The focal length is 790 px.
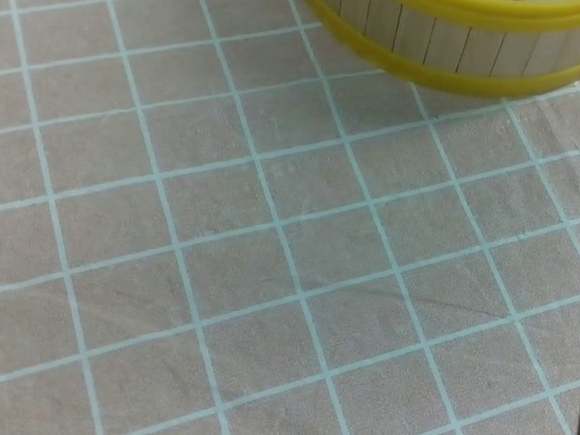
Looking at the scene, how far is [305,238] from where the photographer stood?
39.3 centimetres

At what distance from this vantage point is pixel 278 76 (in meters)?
0.44

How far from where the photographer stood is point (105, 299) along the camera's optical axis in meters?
0.37

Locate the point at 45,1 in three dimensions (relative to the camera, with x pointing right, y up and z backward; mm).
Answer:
(-131, 117, -454)

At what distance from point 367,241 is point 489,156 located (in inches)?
3.47

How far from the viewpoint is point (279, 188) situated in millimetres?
406

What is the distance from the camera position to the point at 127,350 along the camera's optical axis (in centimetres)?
36.1

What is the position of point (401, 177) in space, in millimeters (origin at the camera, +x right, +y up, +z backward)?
(58, 21, -413)

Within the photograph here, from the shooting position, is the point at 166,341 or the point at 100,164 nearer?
the point at 166,341

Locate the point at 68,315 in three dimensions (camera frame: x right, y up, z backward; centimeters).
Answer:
(-9.7, -4.3, -36.8)

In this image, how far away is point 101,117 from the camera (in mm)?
420

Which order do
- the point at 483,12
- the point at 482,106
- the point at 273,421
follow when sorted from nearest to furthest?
1. the point at 273,421
2. the point at 483,12
3. the point at 482,106

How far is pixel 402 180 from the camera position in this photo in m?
0.41

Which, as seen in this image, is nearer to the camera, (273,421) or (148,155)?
(273,421)

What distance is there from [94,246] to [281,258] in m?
0.09

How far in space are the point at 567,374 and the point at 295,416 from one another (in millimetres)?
131

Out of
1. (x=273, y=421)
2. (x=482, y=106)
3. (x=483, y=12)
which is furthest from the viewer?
(x=482, y=106)

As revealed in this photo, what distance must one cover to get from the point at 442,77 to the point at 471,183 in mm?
62

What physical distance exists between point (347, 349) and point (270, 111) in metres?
0.14

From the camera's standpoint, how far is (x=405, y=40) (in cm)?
42.0

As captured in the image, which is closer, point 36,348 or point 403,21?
point 36,348

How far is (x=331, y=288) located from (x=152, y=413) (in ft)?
0.32

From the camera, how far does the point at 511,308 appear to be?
381 mm
